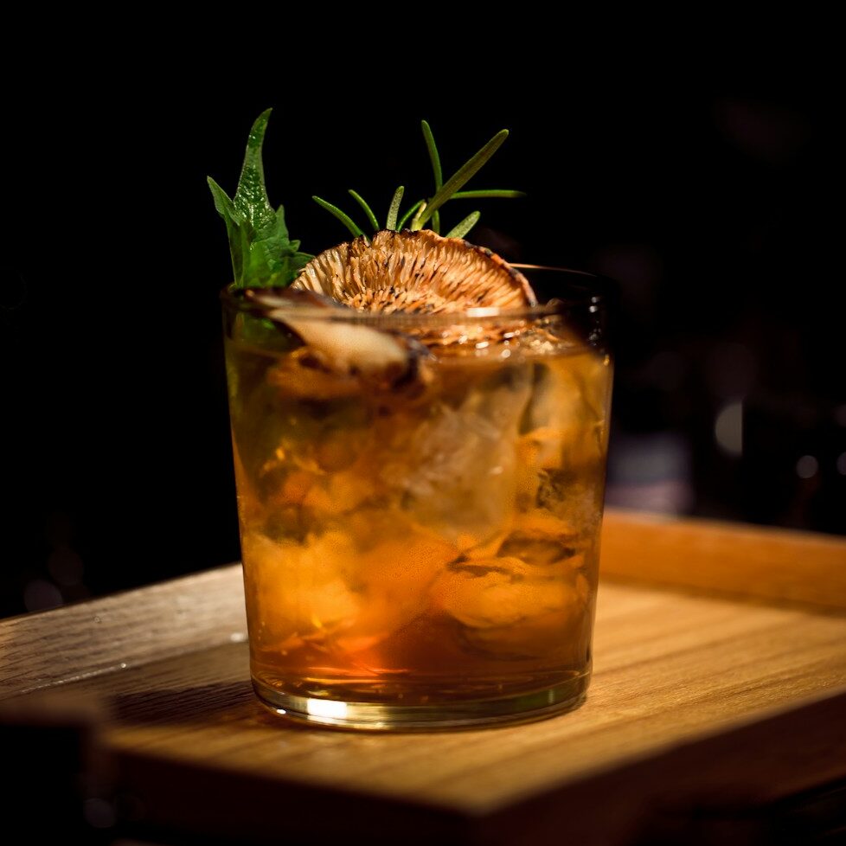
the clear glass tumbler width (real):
89 millimetres
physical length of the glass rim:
83 millimetres
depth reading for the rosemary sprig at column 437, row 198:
492 millimetres
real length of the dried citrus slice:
50 millimetres
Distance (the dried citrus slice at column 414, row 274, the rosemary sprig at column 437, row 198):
26 millimetres
